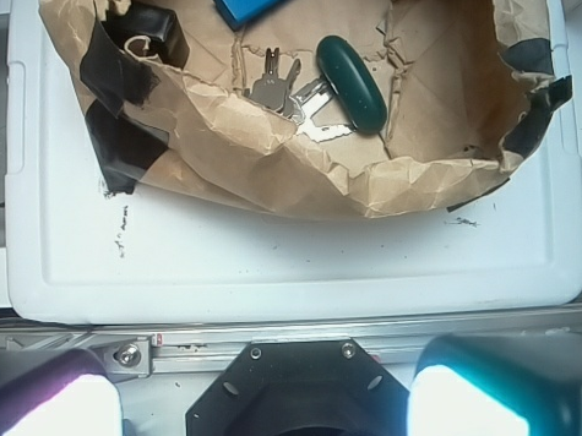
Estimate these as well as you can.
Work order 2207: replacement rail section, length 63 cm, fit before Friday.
Question: Quick one: depth of the point at x=353, y=81? Answer in cm. A rough figure will do. Answer in JSON.
Answer: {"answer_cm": 27}

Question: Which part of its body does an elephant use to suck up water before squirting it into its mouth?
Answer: An elephant uses its trunk to suck up water.

Question: Give the depth of the brown paper nest at x=248, y=165 relative to the camera. Answer in cm. A rough figure will do. Answer in JSON.
Answer: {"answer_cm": 18}

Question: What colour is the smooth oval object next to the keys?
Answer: The smooth oval object is dark green.

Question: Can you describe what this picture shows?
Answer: A crumpled paper bag patched with tape sits on a pale plastic surface, holding some keys, a smooth oval object and a few other items, with part of a robot or gripper at the bottom edge.

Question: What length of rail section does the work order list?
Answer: 63 cm

Question: Taking depth into account, what's the distance between the point at x=353, y=81 and the brown paper nest at x=248, y=165? Answer in cm. A rough figure will do. Answer in JSON.
Answer: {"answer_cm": 13}

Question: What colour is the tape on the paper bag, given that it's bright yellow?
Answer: Black

